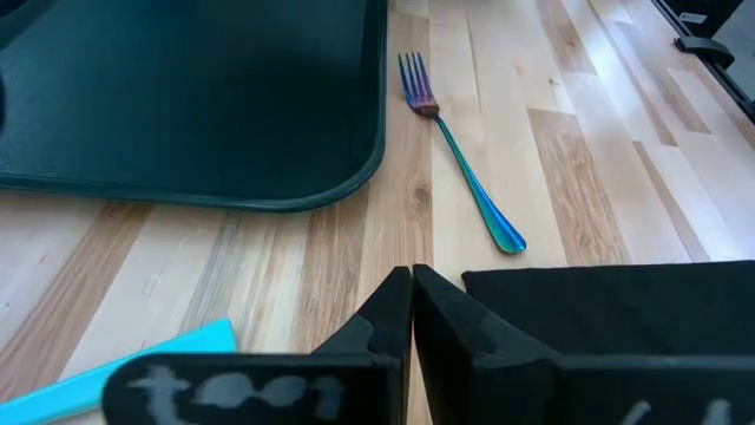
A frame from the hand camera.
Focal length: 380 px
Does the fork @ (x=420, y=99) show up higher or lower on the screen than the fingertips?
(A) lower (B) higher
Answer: (B) higher
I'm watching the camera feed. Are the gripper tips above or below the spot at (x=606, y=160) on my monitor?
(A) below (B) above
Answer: (A) below
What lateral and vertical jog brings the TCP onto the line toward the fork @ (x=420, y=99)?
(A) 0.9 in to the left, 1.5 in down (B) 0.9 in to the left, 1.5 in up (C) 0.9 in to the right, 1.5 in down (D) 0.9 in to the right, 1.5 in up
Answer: (D) 0.9 in to the right, 1.5 in up
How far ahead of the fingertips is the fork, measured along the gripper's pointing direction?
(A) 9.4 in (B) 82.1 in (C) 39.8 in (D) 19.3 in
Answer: (A) 9.4 in
